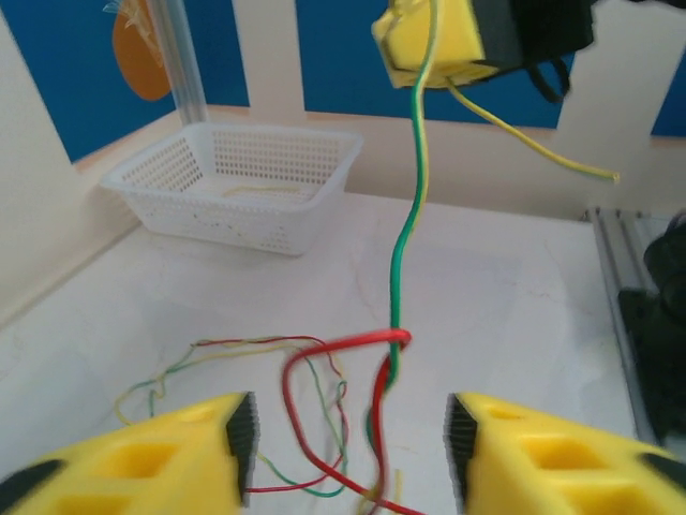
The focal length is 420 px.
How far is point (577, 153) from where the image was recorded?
64.6 cm

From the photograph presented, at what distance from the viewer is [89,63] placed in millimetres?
604

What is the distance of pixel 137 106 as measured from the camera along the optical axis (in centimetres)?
70.0

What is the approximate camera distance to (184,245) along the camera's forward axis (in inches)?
25.49

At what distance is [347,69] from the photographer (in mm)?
683

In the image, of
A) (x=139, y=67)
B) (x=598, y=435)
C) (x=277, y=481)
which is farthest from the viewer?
(x=139, y=67)

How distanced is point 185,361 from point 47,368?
0.513 feet

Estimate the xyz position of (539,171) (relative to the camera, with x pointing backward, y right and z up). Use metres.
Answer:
(-0.679, 0.317, 0.139)

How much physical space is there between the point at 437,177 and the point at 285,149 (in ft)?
0.898

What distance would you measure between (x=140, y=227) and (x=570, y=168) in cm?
69.9

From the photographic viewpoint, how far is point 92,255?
64.9 cm

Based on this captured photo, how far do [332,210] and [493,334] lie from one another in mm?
333

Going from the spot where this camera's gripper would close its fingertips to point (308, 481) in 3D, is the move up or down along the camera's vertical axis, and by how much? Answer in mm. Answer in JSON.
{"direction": "down", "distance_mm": 155}

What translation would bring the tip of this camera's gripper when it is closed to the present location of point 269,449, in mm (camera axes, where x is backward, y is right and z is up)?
(-287, -69, -139)

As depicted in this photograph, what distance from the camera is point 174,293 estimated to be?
1.832 ft

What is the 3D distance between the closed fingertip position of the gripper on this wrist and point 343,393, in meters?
0.346

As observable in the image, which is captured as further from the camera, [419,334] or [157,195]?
[157,195]

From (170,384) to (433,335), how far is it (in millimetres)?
290

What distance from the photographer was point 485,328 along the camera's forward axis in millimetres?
483

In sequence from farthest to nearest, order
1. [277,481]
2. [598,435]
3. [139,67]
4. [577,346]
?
1. [139,67]
2. [577,346]
3. [277,481]
4. [598,435]

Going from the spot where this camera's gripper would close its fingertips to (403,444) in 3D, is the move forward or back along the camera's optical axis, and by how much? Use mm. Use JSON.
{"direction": "forward", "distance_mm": 283}

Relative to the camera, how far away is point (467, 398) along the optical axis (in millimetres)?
85

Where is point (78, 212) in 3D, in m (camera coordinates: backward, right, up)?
(-0.627, -0.398, 0.066)

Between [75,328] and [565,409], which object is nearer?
[565,409]

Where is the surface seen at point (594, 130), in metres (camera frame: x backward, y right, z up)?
(-0.619, 0.371, 0.187)

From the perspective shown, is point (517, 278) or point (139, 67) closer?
point (517, 278)

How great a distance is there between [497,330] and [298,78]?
1.714 feet
